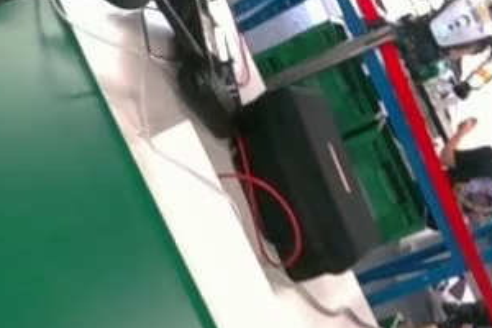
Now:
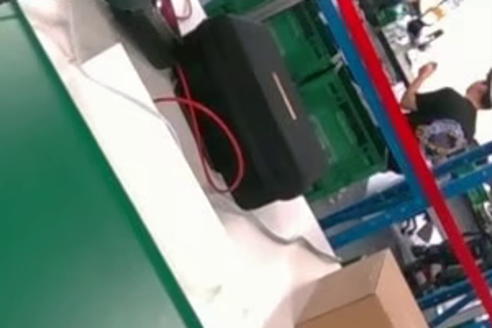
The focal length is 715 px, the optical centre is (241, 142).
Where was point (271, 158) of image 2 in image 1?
[326, 233]
